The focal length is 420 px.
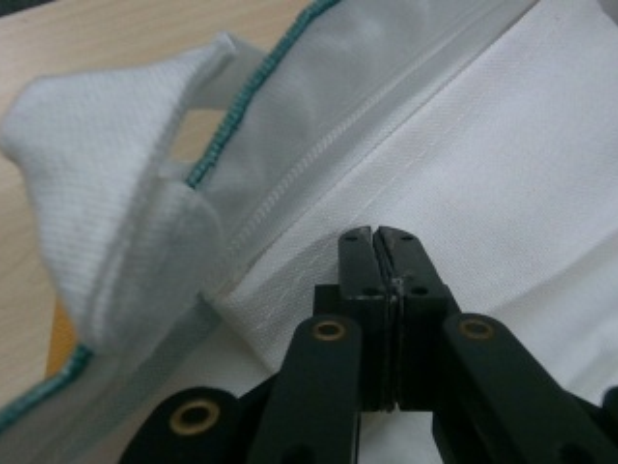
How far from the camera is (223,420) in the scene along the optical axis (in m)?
0.058

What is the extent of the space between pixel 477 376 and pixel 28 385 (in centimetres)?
19.2

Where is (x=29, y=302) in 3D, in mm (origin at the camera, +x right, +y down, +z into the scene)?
(-125, 32, 197)

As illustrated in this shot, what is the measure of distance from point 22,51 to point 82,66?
0.035m

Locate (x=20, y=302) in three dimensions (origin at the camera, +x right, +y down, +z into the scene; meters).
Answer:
(-0.129, 0.032, 0.196)

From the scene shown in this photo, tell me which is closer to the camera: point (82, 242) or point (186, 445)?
point (186, 445)

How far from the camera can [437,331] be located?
77mm

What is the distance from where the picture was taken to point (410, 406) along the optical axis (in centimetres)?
8.0

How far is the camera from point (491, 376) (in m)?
0.058

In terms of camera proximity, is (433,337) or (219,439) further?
(433,337)

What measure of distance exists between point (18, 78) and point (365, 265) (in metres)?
0.258

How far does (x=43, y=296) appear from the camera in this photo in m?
0.199

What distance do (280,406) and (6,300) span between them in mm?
192

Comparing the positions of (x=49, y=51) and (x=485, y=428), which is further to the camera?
(x=49, y=51)

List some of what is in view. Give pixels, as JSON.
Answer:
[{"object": "white cloth", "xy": [532, 174]}]

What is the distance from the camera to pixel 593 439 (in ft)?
0.151

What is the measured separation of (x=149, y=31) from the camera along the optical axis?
283 millimetres

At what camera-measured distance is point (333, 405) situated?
0.056 m
